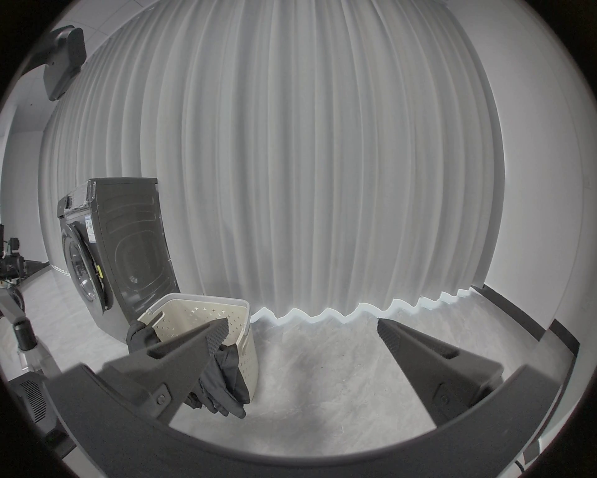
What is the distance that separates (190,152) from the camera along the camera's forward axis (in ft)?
2.070

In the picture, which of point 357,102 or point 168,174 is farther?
point 168,174

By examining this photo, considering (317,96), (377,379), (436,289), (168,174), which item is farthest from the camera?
(436,289)

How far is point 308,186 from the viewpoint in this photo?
71.2 centimetres

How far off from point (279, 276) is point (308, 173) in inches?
20.01

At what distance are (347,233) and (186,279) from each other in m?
0.972

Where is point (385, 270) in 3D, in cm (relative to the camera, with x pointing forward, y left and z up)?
(82.1, -47.7, -17.2)

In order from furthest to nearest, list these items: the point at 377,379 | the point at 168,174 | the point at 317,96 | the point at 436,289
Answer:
the point at 436,289 > the point at 168,174 > the point at 317,96 > the point at 377,379

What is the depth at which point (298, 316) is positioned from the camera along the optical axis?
0.919m

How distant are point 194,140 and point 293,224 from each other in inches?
25.39

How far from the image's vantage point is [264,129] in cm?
63.5

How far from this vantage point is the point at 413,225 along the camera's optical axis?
753 mm

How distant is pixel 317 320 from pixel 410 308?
630mm

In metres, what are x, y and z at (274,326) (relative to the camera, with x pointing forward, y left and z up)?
(0.836, 0.135, -0.491)

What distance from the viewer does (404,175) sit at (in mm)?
659

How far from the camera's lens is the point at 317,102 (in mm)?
570

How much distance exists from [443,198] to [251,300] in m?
1.205

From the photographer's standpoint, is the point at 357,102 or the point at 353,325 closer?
the point at 357,102

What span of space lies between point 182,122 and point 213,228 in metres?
0.619

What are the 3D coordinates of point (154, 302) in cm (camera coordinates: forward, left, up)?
(62.8, 74.1, -32.8)

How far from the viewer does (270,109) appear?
576 millimetres

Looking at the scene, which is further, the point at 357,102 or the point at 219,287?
the point at 219,287

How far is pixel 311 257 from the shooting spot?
31.20 inches
